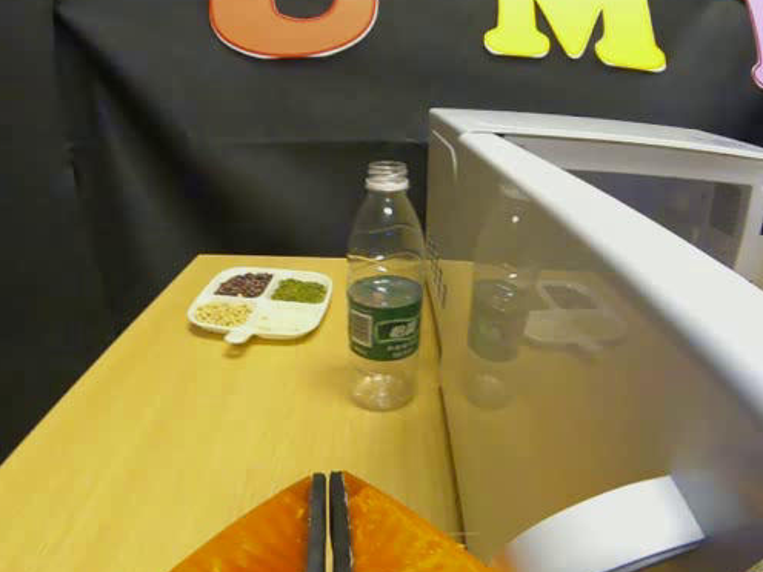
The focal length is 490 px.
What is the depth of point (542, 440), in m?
0.165
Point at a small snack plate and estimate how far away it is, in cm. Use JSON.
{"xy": [279, 319], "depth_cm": 50.8}
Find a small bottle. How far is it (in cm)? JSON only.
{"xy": [388, 242], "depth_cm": 33.9}
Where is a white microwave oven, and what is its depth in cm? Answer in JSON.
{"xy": [669, 423], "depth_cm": 8.9}
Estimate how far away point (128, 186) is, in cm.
70.9
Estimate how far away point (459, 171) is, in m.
0.340
